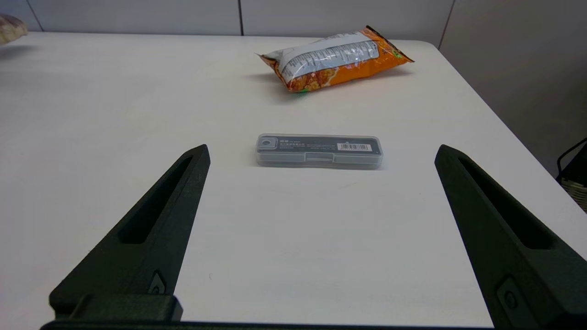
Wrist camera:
From this photo, how wide is the orange snack bag? Write numbers in words.
Answer: eight centimetres
So how far away from us is the orange snack bag in this picture? Write numbers in words.
Answer: forty-four centimetres
